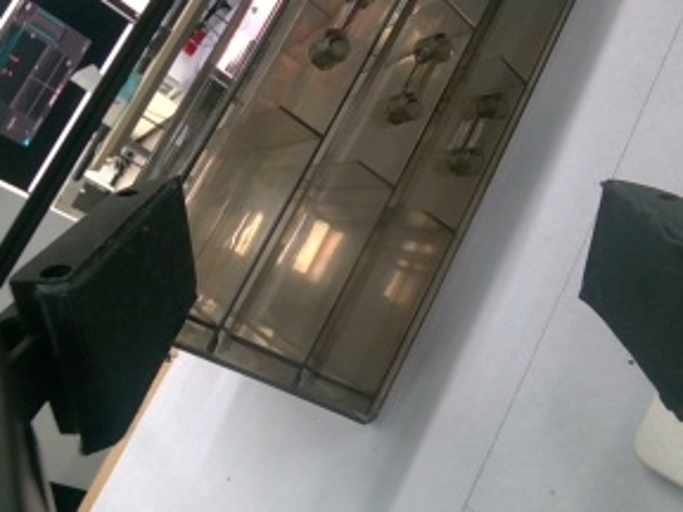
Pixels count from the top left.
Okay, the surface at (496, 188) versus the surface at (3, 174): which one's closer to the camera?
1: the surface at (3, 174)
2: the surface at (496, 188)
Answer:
2: the surface at (496, 188)
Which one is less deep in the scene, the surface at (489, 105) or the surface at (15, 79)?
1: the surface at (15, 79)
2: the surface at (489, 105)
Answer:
2: the surface at (489, 105)
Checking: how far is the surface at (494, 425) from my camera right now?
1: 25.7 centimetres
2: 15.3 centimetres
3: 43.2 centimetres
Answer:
2: 15.3 centimetres
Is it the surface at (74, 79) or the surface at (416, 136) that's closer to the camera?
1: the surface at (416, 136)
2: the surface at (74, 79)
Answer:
1: the surface at (416, 136)
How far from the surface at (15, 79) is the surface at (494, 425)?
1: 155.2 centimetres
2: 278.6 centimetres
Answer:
1: 155.2 centimetres
